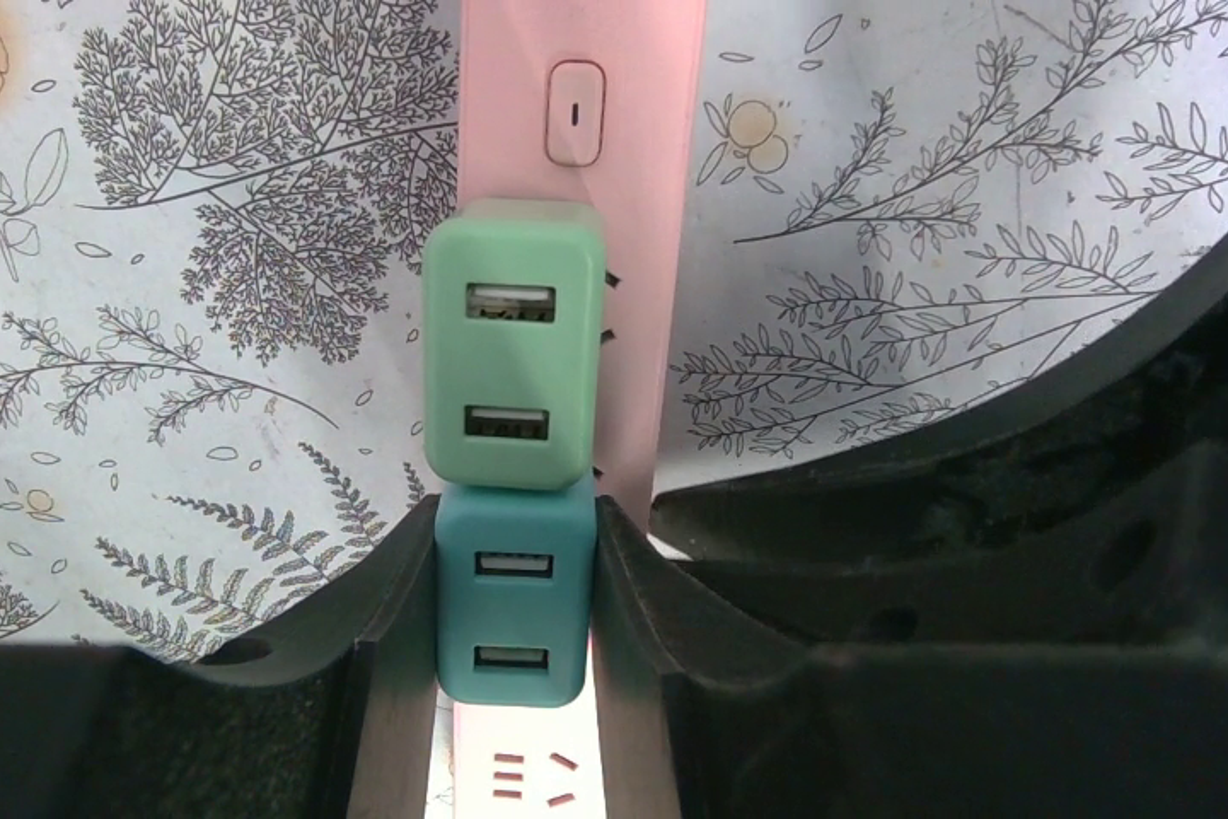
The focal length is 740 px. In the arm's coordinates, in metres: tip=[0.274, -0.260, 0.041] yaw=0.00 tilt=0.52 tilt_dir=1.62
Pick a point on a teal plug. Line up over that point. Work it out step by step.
Teal plug: pixel (517, 615)
Spot straight below the gripper: (521, 509)
Offset right in the picture ~ 0.001 m
Offset up in the picture ~ -0.002 m
Picture right, in the arm's axes = (cos(yaw), sin(yaw)) = (cos(0.00), sin(0.00)) = (1.000, 0.000)
Picture up, in the arm's axes = (-sin(yaw), cos(yaw)) = (0.000, 1.000)
Move = offset right * picture right + offset up * picture up = 0.001 * (1.000, 0.000) + (-0.002) * (0.000, 1.000) = (0.001, -0.002) m
New position = tip + move = (0.274, -0.260) + (0.001, -0.002) = (0.275, -0.262) m
Length of the move = sqrt(0.001**2 + (-0.002)**2) = 0.002 m
Lined up to begin with (within 0.02 m)? 0.002 < 0.02, so yes
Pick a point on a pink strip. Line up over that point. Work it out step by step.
Pink strip: pixel (650, 256)
Spot straight below the gripper: (521, 509)
Offset right in the picture ~ 0.025 m
Offset up in the picture ~ 0.050 m
Picture right, in the arm's axes = (cos(yaw), sin(yaw)) = (cos(0.00), sin(0.00)) = (1.000, 0.000)
Picture up, in the arm's axes = (-sin(yaw), cos(yaw)) = (0.000, 1.000)
Move = offset right * picture right + offset up * picture up = 0.025 * (1.000, 0.000) + 0.050 * (0.000, 1.000) = (0.025, 0.050) m
New position = tip + move = (0.274, -0.260) + (0.025, 0.050) = (0.299, -0.210) m
Length of the move = sqrt(0.025**2 + 0.050**2) = 0.056 m
Lined up to begin with (within 0.02 m)? 0.056 >= 0.02, so no
